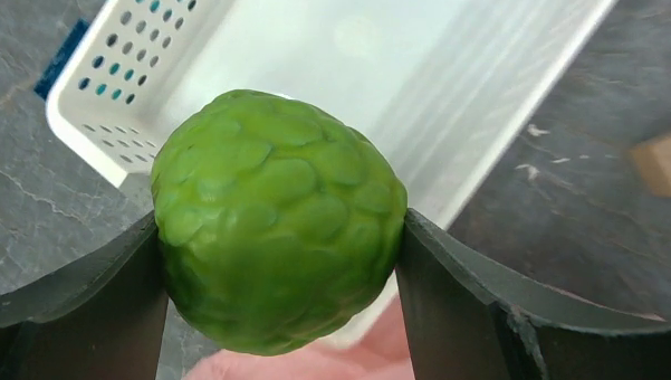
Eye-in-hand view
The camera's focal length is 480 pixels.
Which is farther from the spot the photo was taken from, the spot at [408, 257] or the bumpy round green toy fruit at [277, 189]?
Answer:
spot at [408, 257]
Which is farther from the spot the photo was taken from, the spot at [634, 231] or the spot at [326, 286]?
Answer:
spot at [634, 231]
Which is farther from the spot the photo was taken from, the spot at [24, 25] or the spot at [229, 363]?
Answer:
spot at [24, 25]
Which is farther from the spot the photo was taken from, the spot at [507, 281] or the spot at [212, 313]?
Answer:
spot at [212, 313]
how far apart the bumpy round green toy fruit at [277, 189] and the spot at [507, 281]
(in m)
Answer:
0.051
